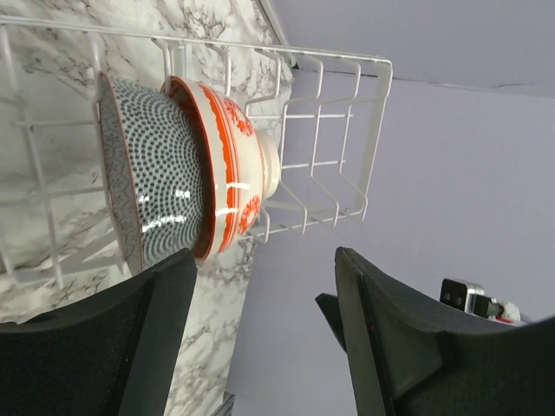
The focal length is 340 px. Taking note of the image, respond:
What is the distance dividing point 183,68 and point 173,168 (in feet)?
0.72

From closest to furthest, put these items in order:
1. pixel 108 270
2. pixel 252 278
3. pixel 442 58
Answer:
pixel 108 270
pixel 442 58
pixel 252 278

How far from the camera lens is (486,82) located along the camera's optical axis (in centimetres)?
63.6

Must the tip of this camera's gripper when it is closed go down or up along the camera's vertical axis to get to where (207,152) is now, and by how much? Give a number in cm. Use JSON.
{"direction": "up", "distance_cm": 5.0}

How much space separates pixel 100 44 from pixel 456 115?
64.2 centimetres

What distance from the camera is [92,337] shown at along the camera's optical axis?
6.8cm

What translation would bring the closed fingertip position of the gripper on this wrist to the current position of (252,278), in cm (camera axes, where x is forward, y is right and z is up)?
(62.0, -5.6, -13.1)

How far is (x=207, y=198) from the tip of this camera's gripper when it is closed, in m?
0.05

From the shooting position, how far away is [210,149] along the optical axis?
16.5 centimetres

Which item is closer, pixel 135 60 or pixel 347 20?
pixel 135 60

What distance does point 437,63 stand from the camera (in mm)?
614

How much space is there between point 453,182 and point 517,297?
0.782 feet

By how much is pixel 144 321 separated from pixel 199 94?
123 millimetres

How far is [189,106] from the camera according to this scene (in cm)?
18.5

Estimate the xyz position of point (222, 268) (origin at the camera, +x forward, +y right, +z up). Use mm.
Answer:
(565, -97, -92)

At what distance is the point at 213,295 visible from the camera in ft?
1.82

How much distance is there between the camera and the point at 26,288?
0.24 metres

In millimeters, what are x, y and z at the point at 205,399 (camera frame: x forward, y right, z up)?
(614, -138, -341)

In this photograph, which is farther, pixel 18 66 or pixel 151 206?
pixel 18 66

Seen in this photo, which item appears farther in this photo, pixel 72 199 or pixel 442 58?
pixel 442 58

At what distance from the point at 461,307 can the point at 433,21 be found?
412 millimetres

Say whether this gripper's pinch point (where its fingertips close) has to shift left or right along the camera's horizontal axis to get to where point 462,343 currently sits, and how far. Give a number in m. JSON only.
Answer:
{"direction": "right", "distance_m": 0.033}

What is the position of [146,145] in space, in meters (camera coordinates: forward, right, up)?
(0.150, -0.060, 0.030)

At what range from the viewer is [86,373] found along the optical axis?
0.07 meters

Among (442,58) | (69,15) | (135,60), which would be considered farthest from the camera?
(442,58)

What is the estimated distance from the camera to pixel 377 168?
2.325ft

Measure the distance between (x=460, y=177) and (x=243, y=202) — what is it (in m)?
0.61
